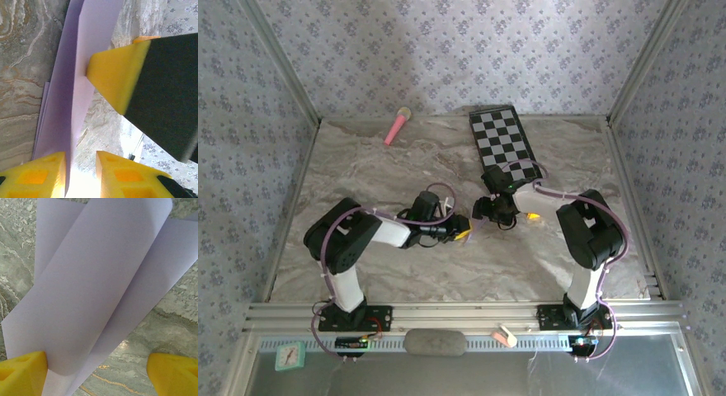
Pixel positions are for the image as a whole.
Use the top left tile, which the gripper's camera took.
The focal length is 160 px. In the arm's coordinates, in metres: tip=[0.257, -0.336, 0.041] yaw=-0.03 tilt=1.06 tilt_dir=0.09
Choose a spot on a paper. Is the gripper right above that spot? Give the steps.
Paper: pixel (67, 103)
Where the gripper would land: (47, 147)
Error right in the image ≈ 0.019 m
Error up in the image ≈ 0.024 m
Image right, in the arm's axes = (cos(yaw), sin(yaw)) = (cos(-0.03), sin(-0.03)) = (1.000, -0.030)
Image up, in the arm's axes = (-sin(yaw), cos(yaw)) = (0.030, 1.000)
Move = error right × image right + error up × image up = 0.019 × (1.000, -0.030) + 0.024 × (0.030, 1.000) = (0.020, 0.023) m
Target = tip + move = (0.257, -0.336) + (0.020, 0.023) = (0.277, -0.313) m
Distance to move = √(0.020² + 0.023²) = 0.030 m
Lined up (within 0.02 m)? 0.030 ≥ 0.02, so no
